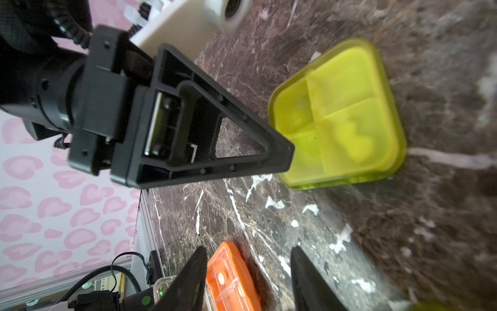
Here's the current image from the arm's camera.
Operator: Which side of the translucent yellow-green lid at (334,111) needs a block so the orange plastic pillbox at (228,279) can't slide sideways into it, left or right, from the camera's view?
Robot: left
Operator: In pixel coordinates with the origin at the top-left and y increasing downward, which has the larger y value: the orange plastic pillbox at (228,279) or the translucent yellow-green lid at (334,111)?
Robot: the orange plastic pillbox
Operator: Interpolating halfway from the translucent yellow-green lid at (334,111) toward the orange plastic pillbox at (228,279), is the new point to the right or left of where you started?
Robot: left
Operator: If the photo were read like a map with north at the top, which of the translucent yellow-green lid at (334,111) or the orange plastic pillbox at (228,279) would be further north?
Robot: the translucent yellow-green lid
